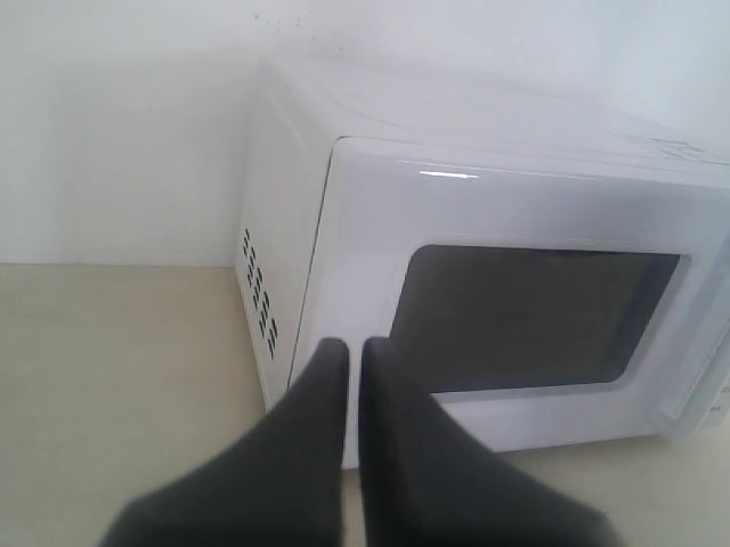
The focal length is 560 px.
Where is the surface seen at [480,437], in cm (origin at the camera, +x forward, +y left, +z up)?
(41.5, -8.7, -13.9)

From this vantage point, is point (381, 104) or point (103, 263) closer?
point (381, 104)

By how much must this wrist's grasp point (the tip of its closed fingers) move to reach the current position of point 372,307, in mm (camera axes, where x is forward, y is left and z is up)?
(217, -4, -4)

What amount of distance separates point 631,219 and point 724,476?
285 mm

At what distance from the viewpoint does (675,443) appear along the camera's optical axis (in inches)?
19.93

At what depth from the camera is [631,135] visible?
1.529 feet

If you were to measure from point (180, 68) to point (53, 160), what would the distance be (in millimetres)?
146

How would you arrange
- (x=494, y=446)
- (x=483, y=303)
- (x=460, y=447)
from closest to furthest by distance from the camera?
(x=460, y=447) → (x=483, y=303) → (x=494, y=446)

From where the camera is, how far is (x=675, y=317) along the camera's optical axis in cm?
41.6

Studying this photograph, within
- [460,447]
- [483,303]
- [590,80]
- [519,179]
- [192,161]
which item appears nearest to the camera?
[460,447]

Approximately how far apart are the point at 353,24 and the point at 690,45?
0.416 m

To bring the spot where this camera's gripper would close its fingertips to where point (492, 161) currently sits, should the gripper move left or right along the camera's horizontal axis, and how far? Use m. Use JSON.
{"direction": "right", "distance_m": 0.072}

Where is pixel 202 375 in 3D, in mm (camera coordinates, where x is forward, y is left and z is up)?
(487, 139, -110)

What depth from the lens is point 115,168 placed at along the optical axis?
547 millimetres

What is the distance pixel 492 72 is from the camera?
2.011 feet

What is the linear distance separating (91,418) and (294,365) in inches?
7.18

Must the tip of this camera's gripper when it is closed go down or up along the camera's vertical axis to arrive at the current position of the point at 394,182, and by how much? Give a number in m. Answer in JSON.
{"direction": "up", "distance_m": 0.067}

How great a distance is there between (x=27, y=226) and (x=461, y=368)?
1.437 feet

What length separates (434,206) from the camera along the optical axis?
0.313 meters

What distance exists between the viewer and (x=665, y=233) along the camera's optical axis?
36.6cm

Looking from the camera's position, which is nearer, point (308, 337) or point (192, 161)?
point (308, 337)

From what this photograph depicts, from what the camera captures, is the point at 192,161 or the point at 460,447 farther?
the point at 192,161

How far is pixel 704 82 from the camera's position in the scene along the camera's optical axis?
2.309ft

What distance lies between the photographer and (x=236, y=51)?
1.733 ft

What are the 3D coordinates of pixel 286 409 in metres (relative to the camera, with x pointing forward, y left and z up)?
(0.083, 0.011, -0.024)

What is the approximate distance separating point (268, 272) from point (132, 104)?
0.728ft

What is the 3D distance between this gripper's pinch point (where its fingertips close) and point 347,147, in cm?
20.3
